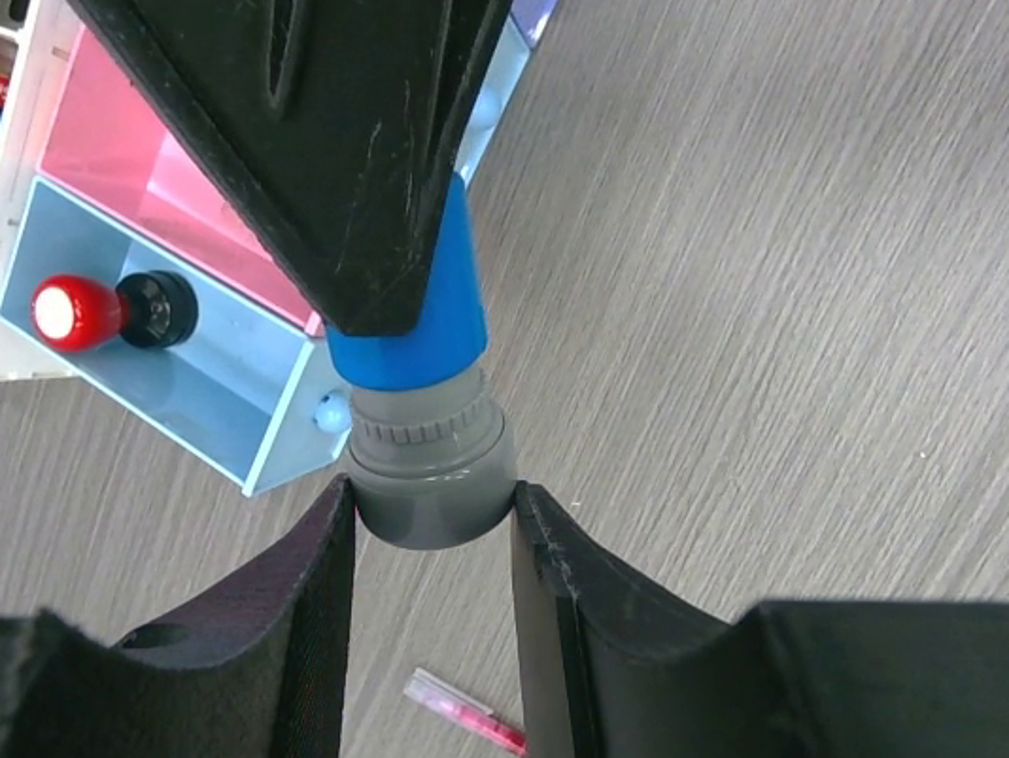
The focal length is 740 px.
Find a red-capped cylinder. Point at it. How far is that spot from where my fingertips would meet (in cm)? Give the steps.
Where the fingertips would meet: at (442, 492), depth: about 14.9 cm
Red-capped cylinder: at (76, 312), depth: about 33.3 cm
Ahead = object depth - fingertip depth = 33.3 - 14.9 = 18.4 cm
Right of the fingertips: about -16.9 cm
Down from the fingertips: about -5.8 cm
Total distance = sqrt(ahead^2 + right^2 + down^2) = sqrt(18.4^2 + (-16.9)^2 + (-5.8)^2) = 25.6 cm
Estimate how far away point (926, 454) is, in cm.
29.8
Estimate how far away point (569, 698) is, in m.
0.080
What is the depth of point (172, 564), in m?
0.422
